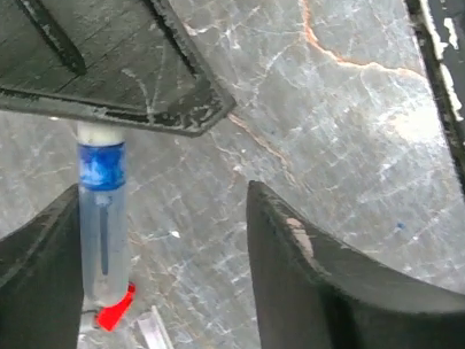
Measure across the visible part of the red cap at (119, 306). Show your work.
True size ~ 3.3 cm
Endpoints: (100, 326), (135, 291)
Apparent size = sqrt((135 - 100)**2 + (326 - 291)**2) = 49 px
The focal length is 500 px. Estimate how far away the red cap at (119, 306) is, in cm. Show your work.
Depth = focal length * true size / apparent size = 500 * 3.3 / 49 = 33.7 cm
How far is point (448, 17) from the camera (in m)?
0.24
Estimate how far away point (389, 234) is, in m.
0.27
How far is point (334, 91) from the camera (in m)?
0.27
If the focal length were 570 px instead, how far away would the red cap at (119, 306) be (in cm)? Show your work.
Depth = focal length * true size / apparent size = 570 * 3.3 / 49 = 38.4 cm
